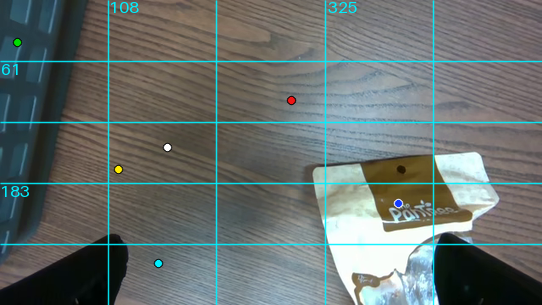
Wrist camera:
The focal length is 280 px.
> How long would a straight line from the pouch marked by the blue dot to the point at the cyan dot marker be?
0.228 m
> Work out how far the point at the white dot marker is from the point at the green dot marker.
0.122 m
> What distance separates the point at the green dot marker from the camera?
0.174 m
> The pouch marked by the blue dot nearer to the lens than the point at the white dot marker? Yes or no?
yes
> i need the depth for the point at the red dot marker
0.248 m
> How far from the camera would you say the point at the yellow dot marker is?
0.257 m
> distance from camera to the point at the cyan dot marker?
0.268 m
